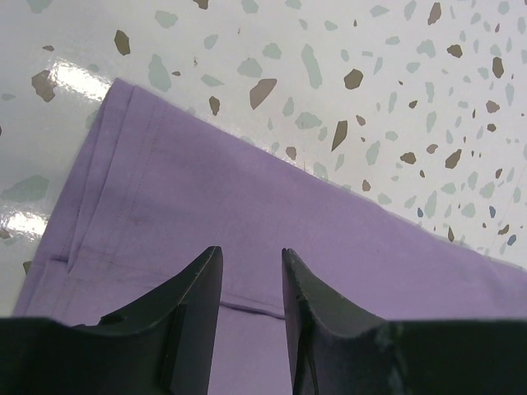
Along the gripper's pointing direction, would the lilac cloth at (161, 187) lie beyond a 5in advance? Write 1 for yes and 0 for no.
0
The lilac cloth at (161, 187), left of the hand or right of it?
Left
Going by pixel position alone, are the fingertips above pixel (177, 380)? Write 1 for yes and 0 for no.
1
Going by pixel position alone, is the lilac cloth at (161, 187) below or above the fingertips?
Above
